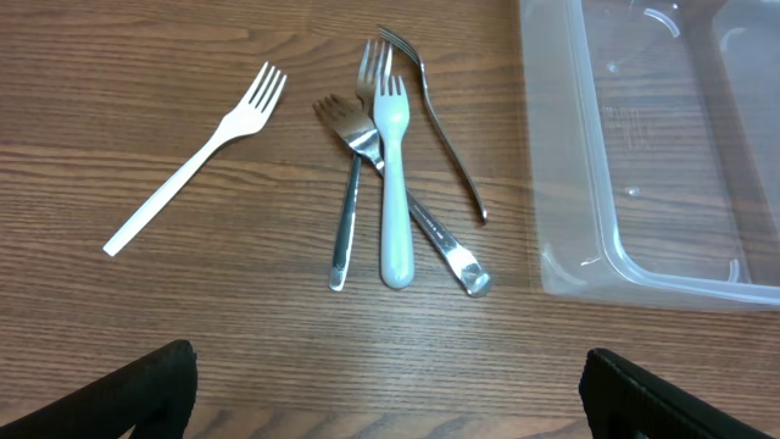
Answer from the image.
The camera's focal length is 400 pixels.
Question: Would the gripper's fingertips need to travel more than 20 inches in a straight line to reach the metal fork at (x=385, y=32)? Yes or no?
Answer: no

Question: Vertically in the image, from the white plastic fork at (x=391, y=101) to the metal fork at (x=385, y=32): up or down?
Answer: up

Question: Is the thin metal handle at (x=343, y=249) to the right of the tool center point of the end effector? Yes or no?
Answer: no

Question: In screen terms, is the thin metal handle up or down from the white plastic fork at (x=391, y=101)?
Answer: down

